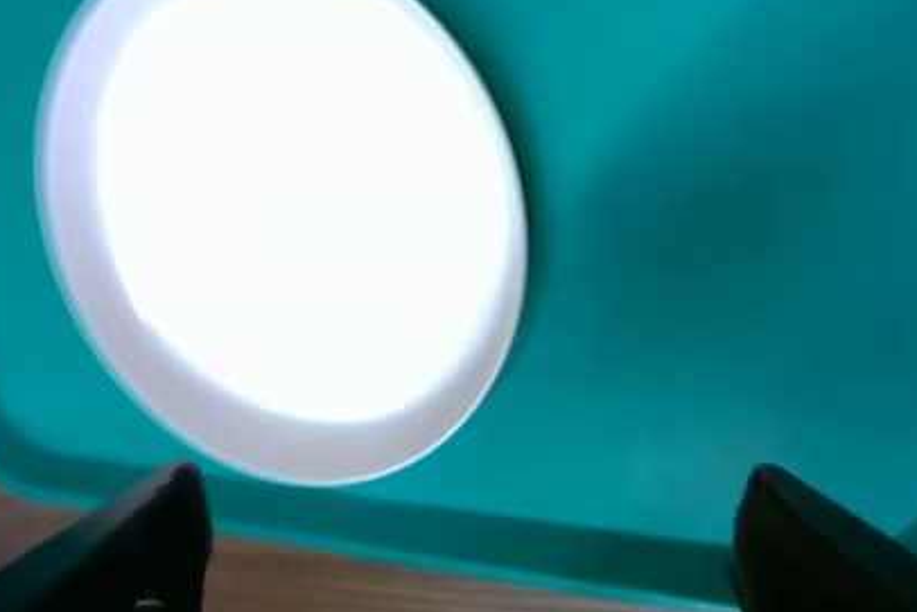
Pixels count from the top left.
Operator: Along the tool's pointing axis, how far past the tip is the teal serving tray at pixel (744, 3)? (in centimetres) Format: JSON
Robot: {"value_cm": 13.5}
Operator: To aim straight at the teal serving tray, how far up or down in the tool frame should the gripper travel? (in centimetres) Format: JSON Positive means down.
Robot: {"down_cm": -4.6}
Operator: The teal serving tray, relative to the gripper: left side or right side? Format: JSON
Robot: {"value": "right"}
